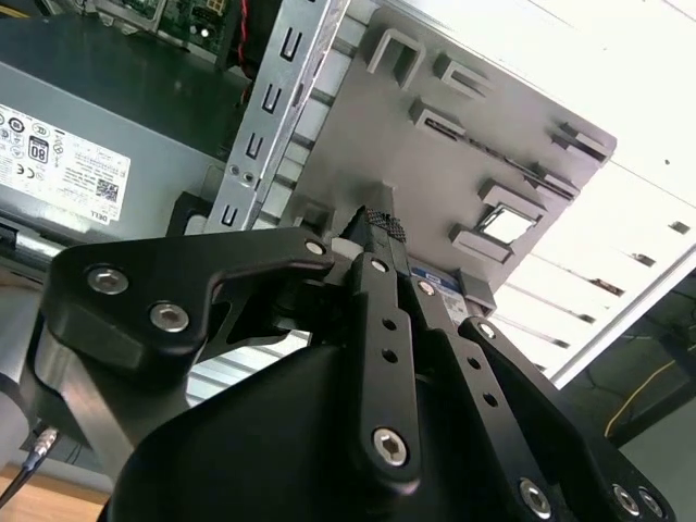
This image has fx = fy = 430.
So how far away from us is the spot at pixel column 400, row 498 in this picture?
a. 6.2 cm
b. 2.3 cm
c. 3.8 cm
a.
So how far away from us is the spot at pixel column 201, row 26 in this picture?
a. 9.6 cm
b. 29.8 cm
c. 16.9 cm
b.
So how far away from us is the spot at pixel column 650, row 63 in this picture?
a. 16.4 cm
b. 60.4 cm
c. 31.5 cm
c.
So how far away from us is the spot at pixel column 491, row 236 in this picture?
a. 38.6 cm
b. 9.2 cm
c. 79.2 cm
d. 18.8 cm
a.
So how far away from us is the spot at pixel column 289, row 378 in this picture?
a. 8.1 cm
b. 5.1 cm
a.
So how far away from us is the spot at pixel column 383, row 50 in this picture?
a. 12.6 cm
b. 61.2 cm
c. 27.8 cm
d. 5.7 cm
c.
